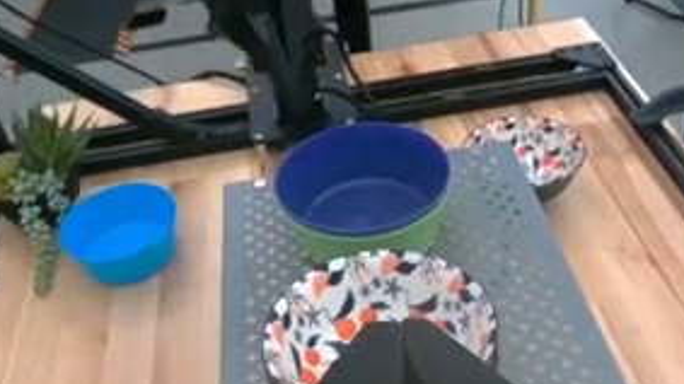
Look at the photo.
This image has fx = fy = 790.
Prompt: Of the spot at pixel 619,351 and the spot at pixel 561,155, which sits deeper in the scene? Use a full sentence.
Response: Depth comparison of the spot at pixel 619,351 and the spot at pixel 561,155: the farther is the spot at pixel 561,155.

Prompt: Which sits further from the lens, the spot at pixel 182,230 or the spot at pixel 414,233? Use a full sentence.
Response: Of the spot at pixel 414,233 and the spot at pixel 182,230, the one sitting further away is the spot at pixel 182,230.

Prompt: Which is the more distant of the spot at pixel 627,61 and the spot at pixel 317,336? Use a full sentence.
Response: When the spot at pixel 627,61 and the spot at pixel 317,336 are compared by camera distance, the farther is the spot at pixel 627,61.

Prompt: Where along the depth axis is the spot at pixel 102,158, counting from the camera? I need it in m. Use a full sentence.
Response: The spot at pixel 102,158 appears at a camera distance of 0.923 meters.

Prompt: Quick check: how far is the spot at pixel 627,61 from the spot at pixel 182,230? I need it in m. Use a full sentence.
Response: The distance separating the spot at pixel 627,61 and the spot at pixel 182,230 is roughly 2.163 meters.

